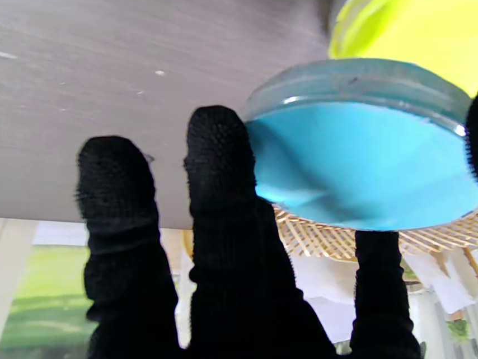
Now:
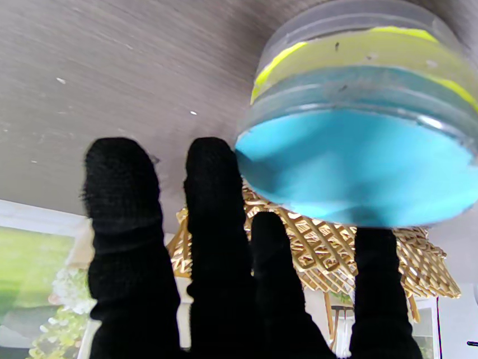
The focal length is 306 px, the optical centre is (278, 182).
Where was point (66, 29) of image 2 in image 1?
[175, 15]
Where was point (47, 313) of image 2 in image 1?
hidden
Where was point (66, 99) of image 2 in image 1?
[163, 90]
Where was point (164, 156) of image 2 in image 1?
hidden
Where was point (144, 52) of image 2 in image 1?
[238, 22]
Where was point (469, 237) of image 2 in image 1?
out of view
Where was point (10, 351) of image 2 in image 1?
hidden
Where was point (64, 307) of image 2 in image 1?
hidden
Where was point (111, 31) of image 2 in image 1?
[213, 7]
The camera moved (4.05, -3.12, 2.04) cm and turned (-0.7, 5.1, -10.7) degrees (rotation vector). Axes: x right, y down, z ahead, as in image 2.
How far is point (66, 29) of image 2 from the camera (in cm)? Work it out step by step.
Same point in image 1: (175, 15)
Lens distortion: small
With the camera's turn undone = (175, 15) rotated by (0.7, -5.1, 10.7) degrees = (178, -14)
Parallax in x = 178 - 66 = 112 px
Pixels from centre = 178 - 278 = -100 px
Depth = (focal length * move right - pixels from centre * move ahead) / parallax = (306 * 4.05 - (-100) * 2.04) / 112 = (1239.3 - (-204)) / 112 = 1443.3 / 112 = 12.9 cm
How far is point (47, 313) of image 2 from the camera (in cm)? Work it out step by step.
Same point in image 1: hidden, so can't triangulate
Depth ~ 43.6 cm
